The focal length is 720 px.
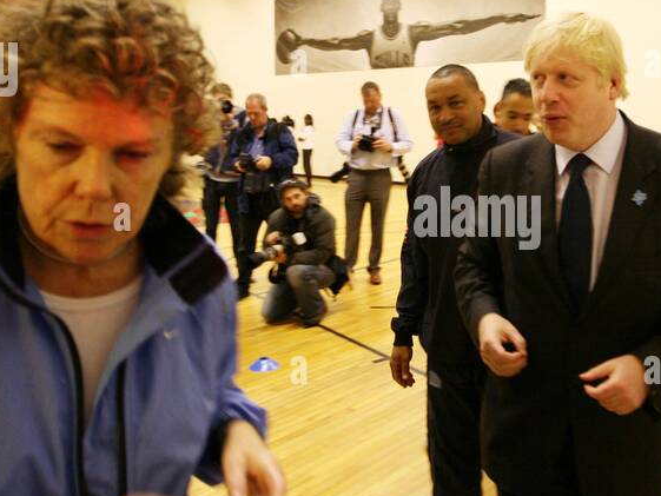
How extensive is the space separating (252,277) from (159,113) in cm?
615

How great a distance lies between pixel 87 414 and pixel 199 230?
0.31m

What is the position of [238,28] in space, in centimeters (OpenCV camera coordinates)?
(-182, -467, 1634)

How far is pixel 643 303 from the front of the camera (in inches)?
56.6

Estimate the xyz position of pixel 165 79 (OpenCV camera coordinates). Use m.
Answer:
(-0.22, -0.24, 1.10)

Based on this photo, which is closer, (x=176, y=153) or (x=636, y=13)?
(x=176, y=153)

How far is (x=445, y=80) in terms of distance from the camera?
2.32 meters

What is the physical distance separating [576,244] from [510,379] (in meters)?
0.34

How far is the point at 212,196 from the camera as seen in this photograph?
6908 millimetres

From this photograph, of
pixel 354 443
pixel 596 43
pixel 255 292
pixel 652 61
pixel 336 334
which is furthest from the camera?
pixel 652 61

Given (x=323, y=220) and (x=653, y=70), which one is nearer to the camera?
(x=323, y=220)

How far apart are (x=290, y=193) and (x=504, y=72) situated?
6.90 meters

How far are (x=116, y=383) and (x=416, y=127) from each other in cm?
1274

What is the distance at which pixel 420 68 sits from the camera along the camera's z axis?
1287cm

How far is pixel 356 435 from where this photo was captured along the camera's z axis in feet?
11.9

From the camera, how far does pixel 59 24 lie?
1069mm

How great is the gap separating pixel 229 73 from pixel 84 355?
16.0 m

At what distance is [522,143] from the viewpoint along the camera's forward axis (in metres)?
1.66

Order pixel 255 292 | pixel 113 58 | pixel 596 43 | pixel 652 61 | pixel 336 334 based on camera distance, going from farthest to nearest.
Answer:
pixel 652 61, pixel 255 292, pixel 336 334, pixel 596 43, pixel 113 58

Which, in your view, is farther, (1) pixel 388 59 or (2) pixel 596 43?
(1) pixel 388 59

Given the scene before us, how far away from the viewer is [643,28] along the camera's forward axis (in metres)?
9.71

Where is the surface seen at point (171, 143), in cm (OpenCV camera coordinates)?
(-23, -16, 117)

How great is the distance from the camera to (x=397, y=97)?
44.5 feet
